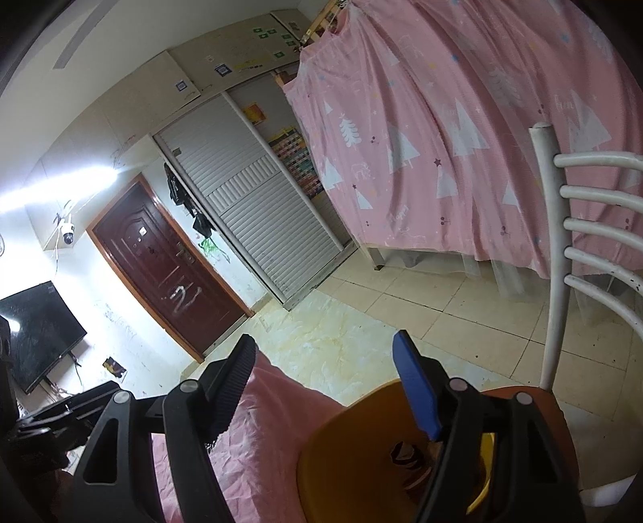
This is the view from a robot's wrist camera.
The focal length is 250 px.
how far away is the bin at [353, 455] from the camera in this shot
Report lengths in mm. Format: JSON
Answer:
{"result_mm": 296}
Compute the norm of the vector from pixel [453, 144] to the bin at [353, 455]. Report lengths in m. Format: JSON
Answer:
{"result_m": 1.038}
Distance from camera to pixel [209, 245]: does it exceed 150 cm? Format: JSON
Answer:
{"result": true}
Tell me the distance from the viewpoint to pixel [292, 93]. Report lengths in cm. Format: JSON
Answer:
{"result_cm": 130.5}
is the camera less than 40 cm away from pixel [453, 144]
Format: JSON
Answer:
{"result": false}
